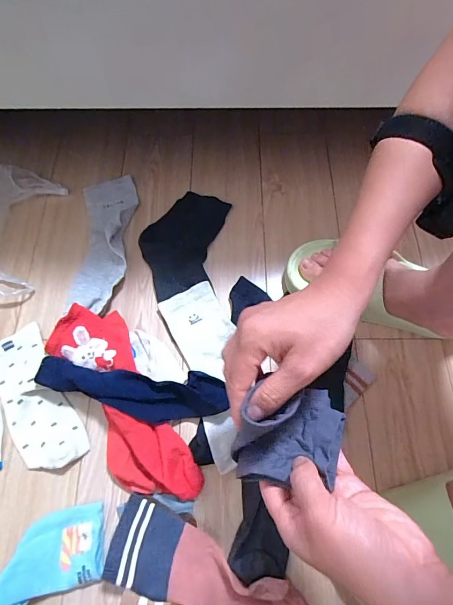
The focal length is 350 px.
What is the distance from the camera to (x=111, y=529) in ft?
1.346

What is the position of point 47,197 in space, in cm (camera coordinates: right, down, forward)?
(-30.2, -17.6, 59.1)

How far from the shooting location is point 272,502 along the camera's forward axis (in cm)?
29.4

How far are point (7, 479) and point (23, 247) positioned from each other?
334 mm

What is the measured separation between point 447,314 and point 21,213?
650 mm

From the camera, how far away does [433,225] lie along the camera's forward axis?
32.8 cm

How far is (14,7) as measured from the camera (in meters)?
0.349

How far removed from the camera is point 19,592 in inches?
14.29

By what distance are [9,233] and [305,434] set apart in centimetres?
53.7

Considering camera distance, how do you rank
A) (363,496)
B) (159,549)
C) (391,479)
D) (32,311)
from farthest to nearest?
(32,311) → (391,479) → (159,549) → (363,496)

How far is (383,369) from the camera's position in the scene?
1.599 feet

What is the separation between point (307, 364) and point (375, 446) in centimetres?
27.5

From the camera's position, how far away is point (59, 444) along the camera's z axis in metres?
0.438

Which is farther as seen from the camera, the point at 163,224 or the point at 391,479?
the point at 163,224

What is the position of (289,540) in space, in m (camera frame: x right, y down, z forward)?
(0.047, 0.179, 0.263)

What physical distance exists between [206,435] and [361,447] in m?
0.199

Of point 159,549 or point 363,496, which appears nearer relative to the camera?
point 363,496

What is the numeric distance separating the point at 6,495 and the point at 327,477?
390mm

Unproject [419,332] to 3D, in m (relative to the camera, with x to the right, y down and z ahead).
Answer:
(0.279, 0.044, 0.506)

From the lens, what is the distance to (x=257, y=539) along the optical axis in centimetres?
40.8

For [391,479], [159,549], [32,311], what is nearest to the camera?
[159,549]

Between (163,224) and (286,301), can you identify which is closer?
(286,301)

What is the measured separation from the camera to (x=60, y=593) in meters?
0.388
